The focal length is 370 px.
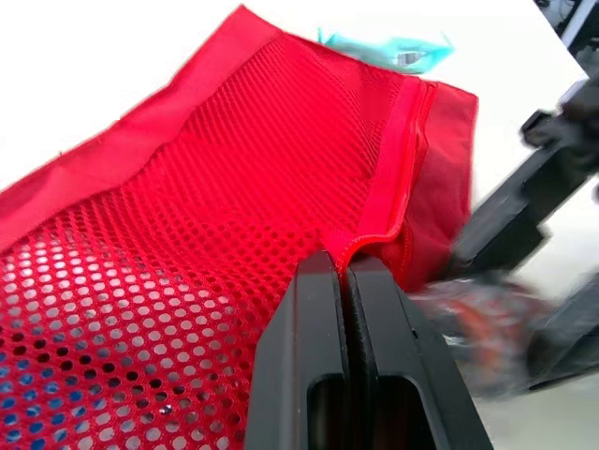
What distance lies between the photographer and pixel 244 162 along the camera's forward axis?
0.151 meters

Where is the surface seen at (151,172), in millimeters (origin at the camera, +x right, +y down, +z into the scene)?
(-59, -21, 146)

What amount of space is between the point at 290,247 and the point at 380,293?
0.169ft

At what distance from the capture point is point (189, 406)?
86 mm

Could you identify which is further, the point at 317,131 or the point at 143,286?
the point at 317,131

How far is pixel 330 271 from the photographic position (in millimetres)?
77

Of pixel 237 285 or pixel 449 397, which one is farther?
pixel 237 285

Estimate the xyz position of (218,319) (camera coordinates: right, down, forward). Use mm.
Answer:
(-22, 26, 101)

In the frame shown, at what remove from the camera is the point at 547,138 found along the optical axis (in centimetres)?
11.5

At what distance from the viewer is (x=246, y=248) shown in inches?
4.62

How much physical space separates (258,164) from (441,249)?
0.077 metres

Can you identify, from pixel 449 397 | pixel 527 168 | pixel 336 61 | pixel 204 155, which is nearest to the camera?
pixel 449 397

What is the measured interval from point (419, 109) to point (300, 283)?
0.465 ft

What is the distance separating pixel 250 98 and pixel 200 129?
31 mm

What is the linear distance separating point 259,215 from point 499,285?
0.079 m

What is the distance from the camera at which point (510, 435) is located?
0.318 feet

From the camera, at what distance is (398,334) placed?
0.204 ft

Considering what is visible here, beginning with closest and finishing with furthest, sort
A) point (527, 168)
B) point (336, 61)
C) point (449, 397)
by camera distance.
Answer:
1. point (449, 397)
2. point (527, 168)
3. point (336, 61)

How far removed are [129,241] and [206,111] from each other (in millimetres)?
81

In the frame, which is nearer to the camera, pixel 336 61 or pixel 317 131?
pixel 317 131

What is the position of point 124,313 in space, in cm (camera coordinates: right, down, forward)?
(-4.8, 2.4, 10.1)

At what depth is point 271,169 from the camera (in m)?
0.147

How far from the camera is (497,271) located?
0.112 m
